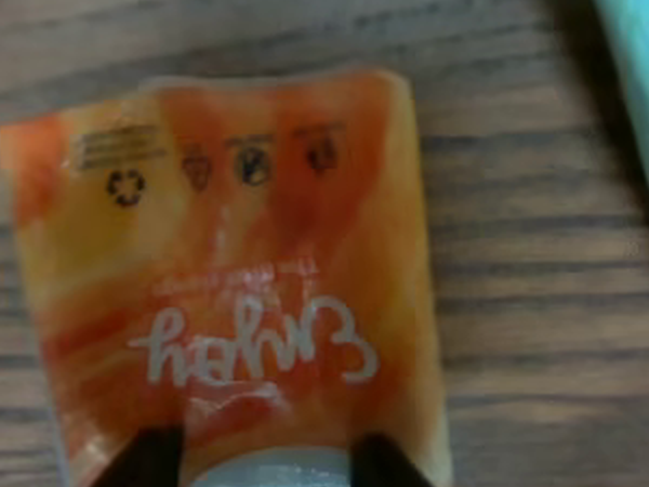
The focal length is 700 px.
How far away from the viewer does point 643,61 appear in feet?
0.290

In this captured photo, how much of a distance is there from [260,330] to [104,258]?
0.022m

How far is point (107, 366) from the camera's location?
0.300 ft

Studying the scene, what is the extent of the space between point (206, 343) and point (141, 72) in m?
0.044

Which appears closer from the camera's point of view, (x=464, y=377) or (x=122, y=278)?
(x=122, y=278)

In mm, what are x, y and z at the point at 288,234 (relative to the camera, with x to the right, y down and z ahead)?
(-5, -1, 90)

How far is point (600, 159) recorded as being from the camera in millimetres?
111

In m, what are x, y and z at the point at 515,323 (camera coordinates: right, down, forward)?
(0.030, 0.013, 0.116)

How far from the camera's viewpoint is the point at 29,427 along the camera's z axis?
0.383 ft

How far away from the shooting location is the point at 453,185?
0.110m

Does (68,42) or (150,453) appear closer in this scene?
(150,453)

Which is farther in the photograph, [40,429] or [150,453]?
[40,429]

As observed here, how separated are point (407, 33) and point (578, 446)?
73 millimetres

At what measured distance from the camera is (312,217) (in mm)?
90

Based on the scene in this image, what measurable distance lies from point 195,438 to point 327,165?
0.129ft

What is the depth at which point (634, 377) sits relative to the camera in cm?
11.8

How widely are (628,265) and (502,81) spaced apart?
3.5cm

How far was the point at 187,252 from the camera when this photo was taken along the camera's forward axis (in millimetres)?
89

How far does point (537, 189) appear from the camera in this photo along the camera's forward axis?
4.38 inches

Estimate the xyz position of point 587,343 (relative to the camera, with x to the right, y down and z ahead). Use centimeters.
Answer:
(4.2, 1.6, 11.7)
